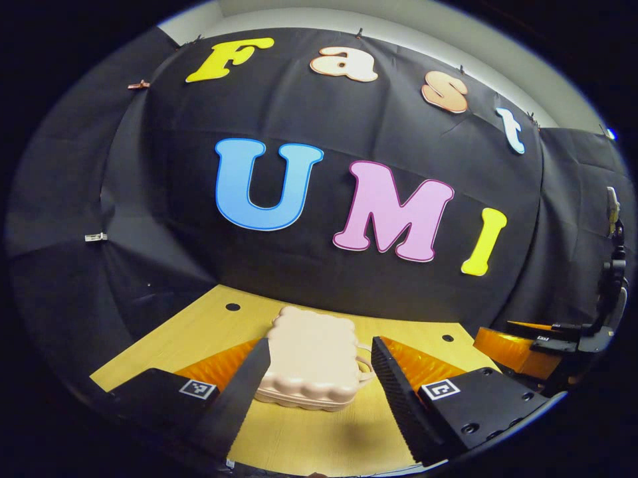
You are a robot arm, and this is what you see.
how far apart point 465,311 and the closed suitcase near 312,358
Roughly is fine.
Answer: 78 centimetres
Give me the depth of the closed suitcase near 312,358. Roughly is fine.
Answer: 35 centimetres
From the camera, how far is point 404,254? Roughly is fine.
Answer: 67 centimetres
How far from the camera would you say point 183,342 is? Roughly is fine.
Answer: 45 centimetres
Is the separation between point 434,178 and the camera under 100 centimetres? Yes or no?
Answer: yes
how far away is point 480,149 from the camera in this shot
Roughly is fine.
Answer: 54 centimetres
